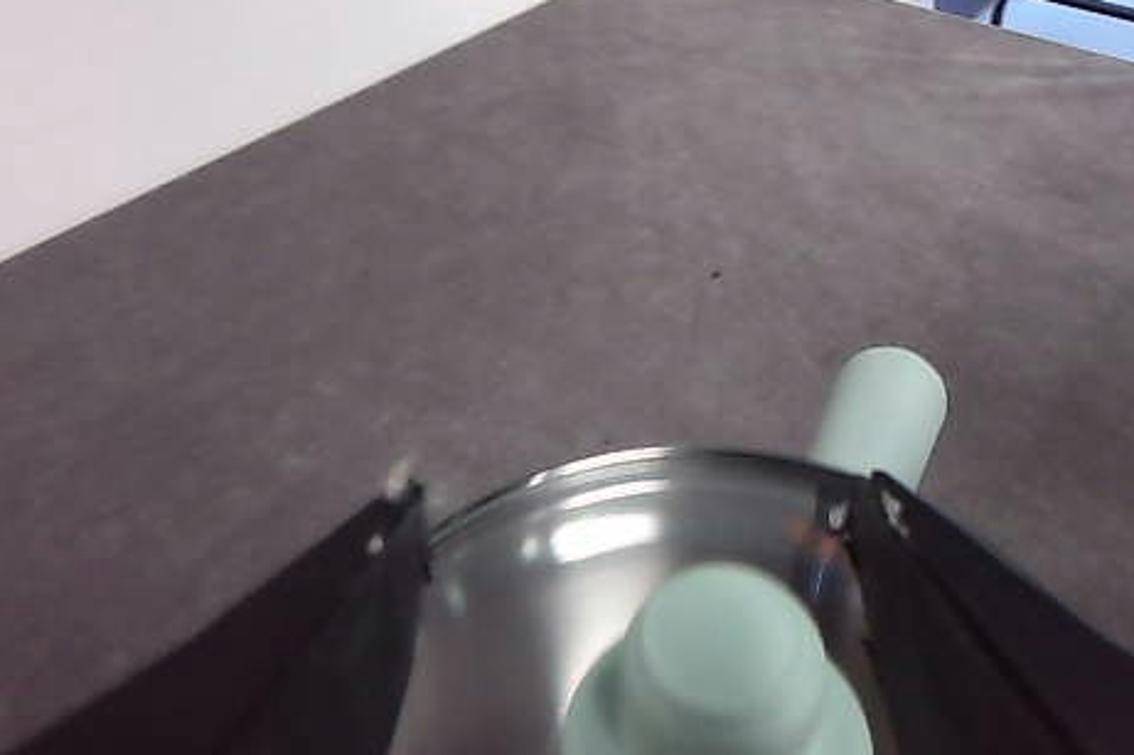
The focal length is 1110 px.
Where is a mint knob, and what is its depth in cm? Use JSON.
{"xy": [717, 721], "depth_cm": 16.0}
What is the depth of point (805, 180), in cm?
62.4
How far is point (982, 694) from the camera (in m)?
0.085
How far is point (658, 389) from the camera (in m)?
0.485
